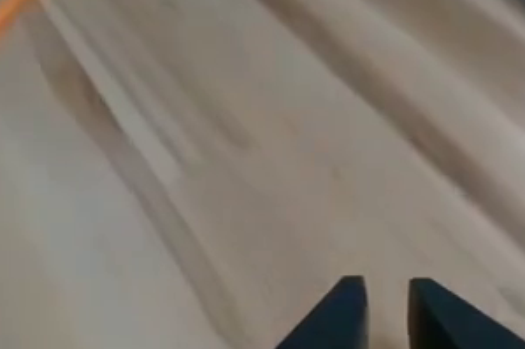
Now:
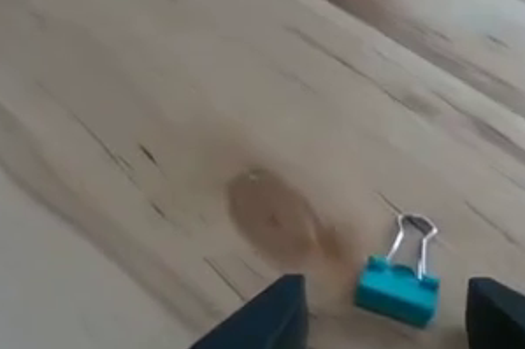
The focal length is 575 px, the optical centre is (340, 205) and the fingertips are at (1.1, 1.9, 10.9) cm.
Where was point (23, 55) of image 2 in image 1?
[227, 211]
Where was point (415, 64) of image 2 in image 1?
[522, 263]
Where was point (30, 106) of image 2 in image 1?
[229, 257]
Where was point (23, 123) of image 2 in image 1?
[224, 272]
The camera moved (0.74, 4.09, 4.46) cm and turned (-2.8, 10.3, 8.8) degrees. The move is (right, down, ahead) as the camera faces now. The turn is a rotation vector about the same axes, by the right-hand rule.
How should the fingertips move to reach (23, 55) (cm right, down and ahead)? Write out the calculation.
Same point in image 1: (227, 211)
Lens distortion: small
With the camera's turn undone = (227, 211) rotated by (2.8, -10.3, -8.8) degrees = (115, 209)
Disparity in y = 209 - 55 = 154 px
Pixels from centre = 209 - 205 = 4 px
Depth = (focal length * move down - pixels from centre * move ahead) / disparity = (575 * 4.09 - 4 * 4.46) / 154 = (2351.75 - 17.84) / 154 = 2333.91 / 154 = 15.2 cm
Right of the camera = (x - centre x) * depth / focal length = (23 - 340) * 15.2 / 575 = -8.4 cm
Down from the camera = (y - centre y) * depth / focal length = (55 - 205) * 15.2 / 575 = -4.0 cm
Offset = (right, down, depth) - fingertips = (-8.4, -4.0, 15.2) - (1.1, 1.9, 10.9) = (-9.5, -5.9, 4.3) cm
If I closed now, would that point be between the fingertips? no
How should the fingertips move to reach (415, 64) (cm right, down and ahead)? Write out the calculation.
Same point in image 1: (522, 263)
Lens distortion: small
With the camera's turn undone = (522, 263) rotated by (2.8, -10.3, -8.8) degrees = (418, 213)
Disparity in y = 213 - 64 = 149 px
Pixels from centre = 213 - 205 = 8 px
Depth = (focal length * move down - pixels from centre * move ahead) / disparity = (575 * 4.09 - 8 * 4.46) / 149 = (2351.75 - 35.68) / 149 = 2316.07 / 149 = 15.5 cm
Right of the camera = (x - centre x) * depth / focal length = (415 - 340) * 15.5 / 575 = 2.0 cm
Down from the camera = (y - centre y) * depth / focal length = (64 - 205) * 15.5 / 575 = -3.8 cm
Offset = (right, down, depth) - fingertips = (2.0, -3.8, 15.5) - (1.1, 1.9, 10.9) = (0.9, -5.7, 4.6) cm
If I closed now, would that point be between the fingertips? no
